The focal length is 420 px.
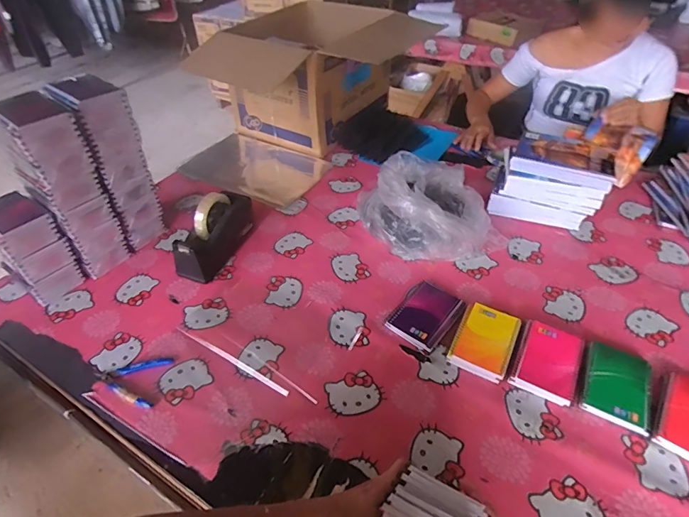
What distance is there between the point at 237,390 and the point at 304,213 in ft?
1.621

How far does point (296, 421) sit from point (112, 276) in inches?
20.94

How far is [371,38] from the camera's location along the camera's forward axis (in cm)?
127.1

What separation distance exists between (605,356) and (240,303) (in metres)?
0.644

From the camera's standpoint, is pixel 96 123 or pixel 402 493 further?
pixel 96 123

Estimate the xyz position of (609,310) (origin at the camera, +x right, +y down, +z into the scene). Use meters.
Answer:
(0.496, 0.098, 0.801)

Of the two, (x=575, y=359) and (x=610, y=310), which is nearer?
(x=575, y=359)

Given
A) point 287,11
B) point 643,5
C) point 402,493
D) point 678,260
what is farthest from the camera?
point 287,11

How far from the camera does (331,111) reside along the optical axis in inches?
47.91

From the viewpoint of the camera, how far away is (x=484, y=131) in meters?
1.260

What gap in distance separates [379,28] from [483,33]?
46.27 inches

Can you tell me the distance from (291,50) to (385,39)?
32.6cm

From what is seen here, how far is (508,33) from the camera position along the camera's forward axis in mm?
2088

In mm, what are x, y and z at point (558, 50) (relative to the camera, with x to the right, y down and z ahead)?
(664, -649, 1324)

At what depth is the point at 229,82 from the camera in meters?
1.288

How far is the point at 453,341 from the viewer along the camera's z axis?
2.372 feet

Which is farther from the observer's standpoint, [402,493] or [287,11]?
[287,11]

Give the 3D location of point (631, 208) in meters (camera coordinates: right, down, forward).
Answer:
(0.704, -0.123, 1.052)

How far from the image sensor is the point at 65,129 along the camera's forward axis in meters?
0.686

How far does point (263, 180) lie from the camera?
4.461ft

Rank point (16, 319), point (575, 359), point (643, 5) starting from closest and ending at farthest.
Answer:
point (575, 359) < point (16, 319) < point (643, 5)

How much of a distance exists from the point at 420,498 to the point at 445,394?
10.08 inches

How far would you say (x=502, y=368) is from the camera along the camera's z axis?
2.243 feet
